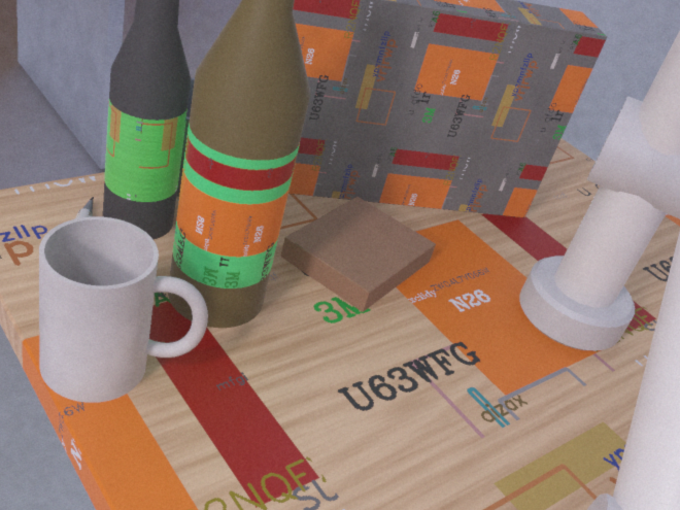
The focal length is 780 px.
1. Camera-to-surface at <511, 151> range? (Unit: centimetres) Use a full sentence.
From where the picture was taken, the surface at <511, 151> is about 76.6 centimeters away.
2. How far is the box @ <437, 97> from me, looking through this camera? (Unit: centimetres) Use a full sentence.
The distance between the camera and the box @ <437, 97> comes out to 71.5 centimeters.
3. How long would a straight line from the box @ <437, 97> to the mug @ <103, 319> be? (Unit: centimetres) Use a full sentence.
Between the box @ <437, 97> and the mug @ <103, 319>, the distance is 38.6 centimeters.
4. whether the surface at <256, 299> is farther from the viewer than the surface at <77, 329>
True or false?
True.
5. Which object lies further away from the lens, the surface at <415, 436> or the mug @ <103, 319>? Use a full sentence.
In this photo, of the surface at <415, 436> and the mug @ <103, 319>, the more distant one is the surface at <415, 436>.
